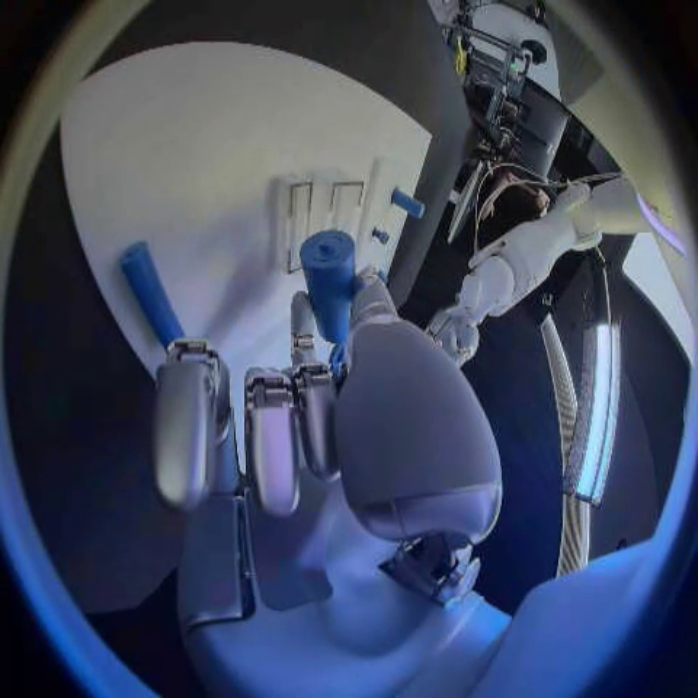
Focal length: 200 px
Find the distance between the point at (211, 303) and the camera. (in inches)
I'd estimate 4.3 inches.
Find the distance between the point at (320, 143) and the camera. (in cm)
It's about 10.8 centimeters away.
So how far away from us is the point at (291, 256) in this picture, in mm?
The point at (291, 256) sits about 135 millimeters away.
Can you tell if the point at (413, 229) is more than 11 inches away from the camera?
yes
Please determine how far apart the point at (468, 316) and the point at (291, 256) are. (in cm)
About 34.1 centimeters apart.
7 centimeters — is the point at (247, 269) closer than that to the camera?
no
